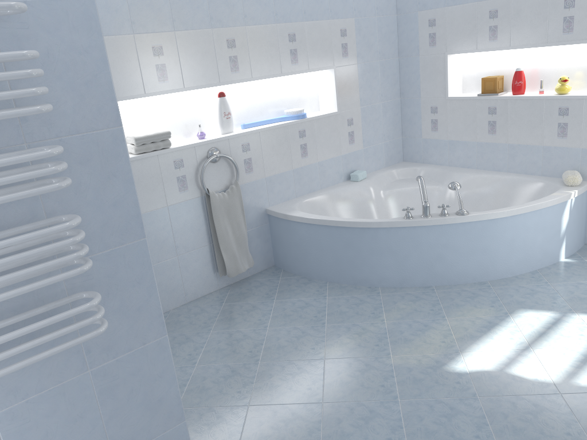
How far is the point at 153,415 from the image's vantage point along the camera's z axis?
5.38 feet

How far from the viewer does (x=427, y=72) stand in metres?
4.08

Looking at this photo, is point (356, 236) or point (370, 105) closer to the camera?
point (356, 236)

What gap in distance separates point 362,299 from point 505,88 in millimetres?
2015

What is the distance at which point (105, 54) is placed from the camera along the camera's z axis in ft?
4.44

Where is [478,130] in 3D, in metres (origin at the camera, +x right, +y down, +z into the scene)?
(1.41, -0.69, 3.88)

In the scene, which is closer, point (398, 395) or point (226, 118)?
point (398, 395)

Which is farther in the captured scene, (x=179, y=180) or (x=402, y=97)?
(x=402, y=97)

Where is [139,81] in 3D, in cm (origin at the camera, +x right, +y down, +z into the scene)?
(-87, -79, 287)

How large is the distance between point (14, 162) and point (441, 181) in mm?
3417

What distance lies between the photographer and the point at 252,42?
3308mm

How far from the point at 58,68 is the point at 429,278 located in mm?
2475

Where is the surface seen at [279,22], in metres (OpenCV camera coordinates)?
(-0.09, -1.33, 3.41)

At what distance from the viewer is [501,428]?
1.98 m

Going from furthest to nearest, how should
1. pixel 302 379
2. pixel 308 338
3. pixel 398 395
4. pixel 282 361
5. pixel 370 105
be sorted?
pixel 370 105, pixel 308 338, pixel 282 361, pixel 302 379, pixel 398 395

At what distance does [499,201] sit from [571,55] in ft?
3.55

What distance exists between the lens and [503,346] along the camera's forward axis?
8.16 feet

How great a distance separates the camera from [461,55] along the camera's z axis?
4007 mm

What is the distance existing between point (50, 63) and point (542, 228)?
2.89 meters

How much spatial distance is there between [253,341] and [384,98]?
241 cm

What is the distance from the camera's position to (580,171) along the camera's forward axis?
3400mm

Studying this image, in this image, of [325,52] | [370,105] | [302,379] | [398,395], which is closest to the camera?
[398,395]

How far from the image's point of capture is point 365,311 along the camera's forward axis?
2.96 metres
